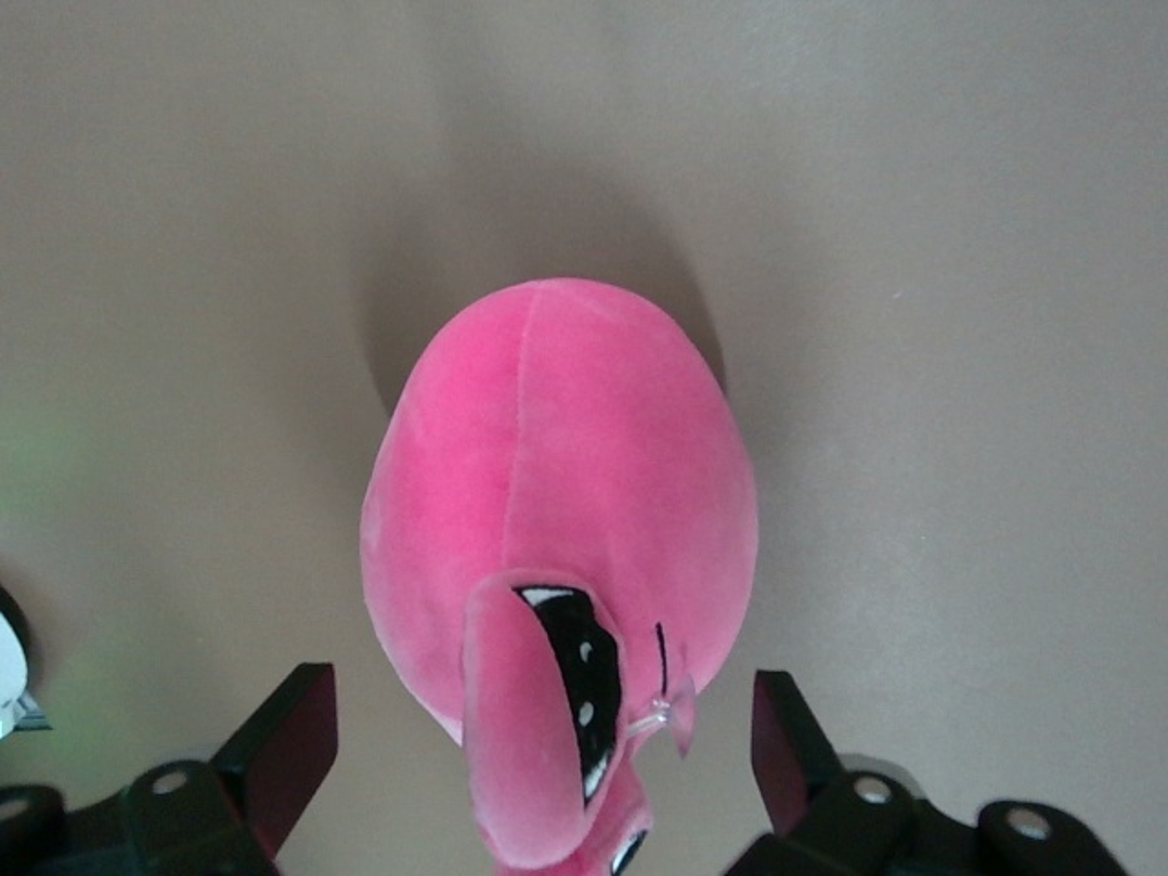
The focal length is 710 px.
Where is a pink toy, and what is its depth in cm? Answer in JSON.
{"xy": [557, 566], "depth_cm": 18.4}
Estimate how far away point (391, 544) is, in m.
0.22
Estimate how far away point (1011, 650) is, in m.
0.32
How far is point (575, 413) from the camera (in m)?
0.20
